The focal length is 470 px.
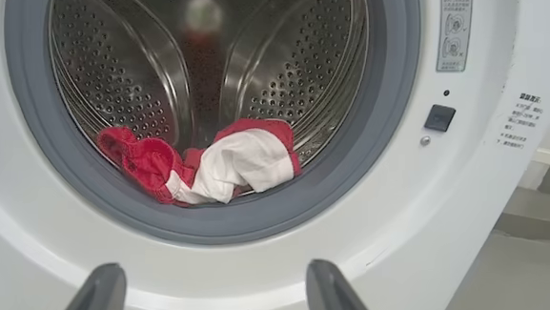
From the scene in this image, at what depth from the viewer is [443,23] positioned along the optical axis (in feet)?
1.279

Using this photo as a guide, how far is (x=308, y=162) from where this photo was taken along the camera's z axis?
1.584ft

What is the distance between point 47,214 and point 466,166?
1.230ft

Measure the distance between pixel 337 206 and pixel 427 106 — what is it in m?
0.118

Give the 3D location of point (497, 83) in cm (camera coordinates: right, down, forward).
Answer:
(17.4, -5.4, 40.3)

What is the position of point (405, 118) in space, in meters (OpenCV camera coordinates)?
(0.111, -0.029, 0.426)

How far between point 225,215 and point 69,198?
0.150 metres

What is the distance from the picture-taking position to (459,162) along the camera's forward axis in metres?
0.434

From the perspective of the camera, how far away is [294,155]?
48.4 centimetres

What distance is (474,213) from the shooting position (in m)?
0.452

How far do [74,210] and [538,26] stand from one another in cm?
39.9

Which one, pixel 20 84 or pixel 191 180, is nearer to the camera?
pixel 20 84

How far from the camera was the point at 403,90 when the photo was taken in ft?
1.343

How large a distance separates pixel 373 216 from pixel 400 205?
0.027 m

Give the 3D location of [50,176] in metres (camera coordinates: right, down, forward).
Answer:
(-0.193, 0.017, 0.382)

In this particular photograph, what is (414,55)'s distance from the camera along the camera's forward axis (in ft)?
1.301

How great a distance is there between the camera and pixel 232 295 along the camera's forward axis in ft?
1.580

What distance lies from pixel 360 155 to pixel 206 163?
14.3cm

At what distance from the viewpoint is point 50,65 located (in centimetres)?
34.7
